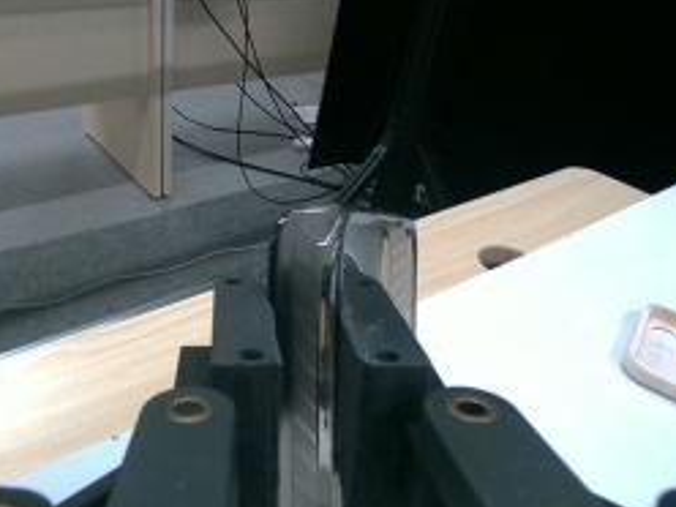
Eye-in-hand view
Compute the depth of the point at x=448, y=64 in camera coordinates. (in metres)
1.41
Determine whether the point at x=295, y=331 or the point at x=23, y=181 is closer to the camera.
point at x=295, y=331
Estimate the distance from the camera to the point at x=224, y=328. (in metres)
0.09
what depth is the point at x=606, y=99 at
(in metres)
1.18
Next, the distance between the point at x=388, y=186 and the point at x=224, y=328. (in metres)
1.51
How far is the point at x=317, y=64 from where the picture was taken? (in metres)
1.82
Estimate how far from the lens the point at x=388, y=186 is. (in metres)
1.58
